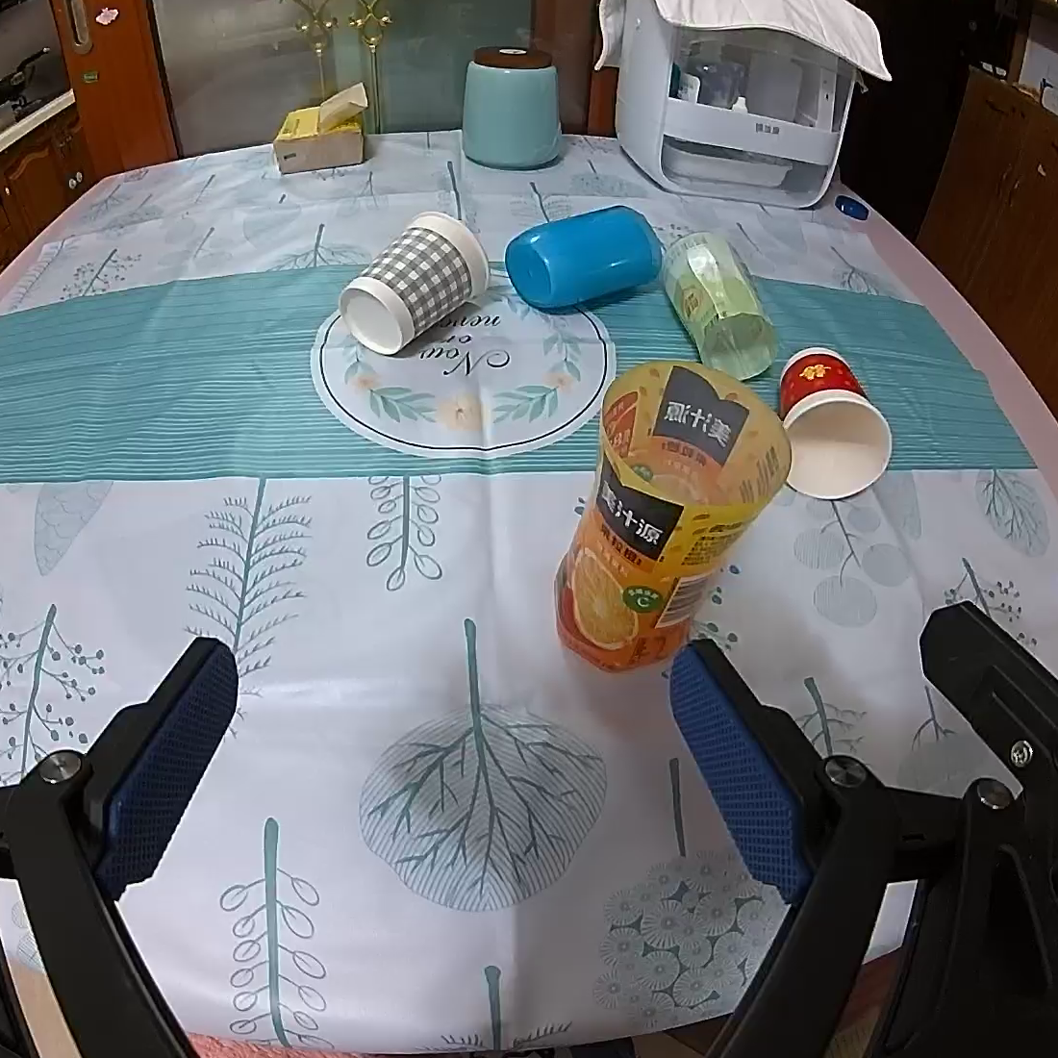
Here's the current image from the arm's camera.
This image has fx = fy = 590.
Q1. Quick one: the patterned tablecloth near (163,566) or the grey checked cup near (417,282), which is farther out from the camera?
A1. It would be the grey checked cup.

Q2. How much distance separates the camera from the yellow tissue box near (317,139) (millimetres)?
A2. The yellow tissue box near (317,139) sits about 587mm away.

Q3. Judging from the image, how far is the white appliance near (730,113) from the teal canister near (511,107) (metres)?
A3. Approximately 0.24m.

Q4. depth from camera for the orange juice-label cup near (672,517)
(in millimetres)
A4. That's 163mm.

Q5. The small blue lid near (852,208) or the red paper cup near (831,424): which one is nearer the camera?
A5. The red paper cup is closest.

